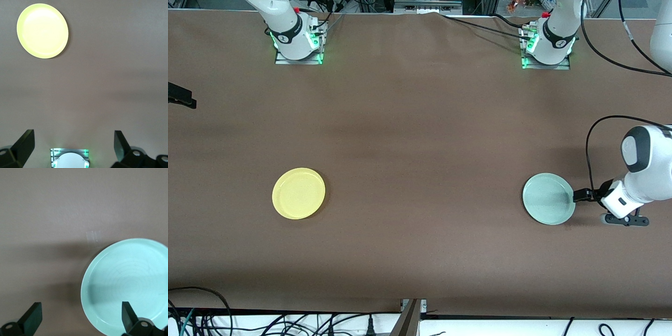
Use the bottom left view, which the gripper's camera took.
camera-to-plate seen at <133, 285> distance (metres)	0.250
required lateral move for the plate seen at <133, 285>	right
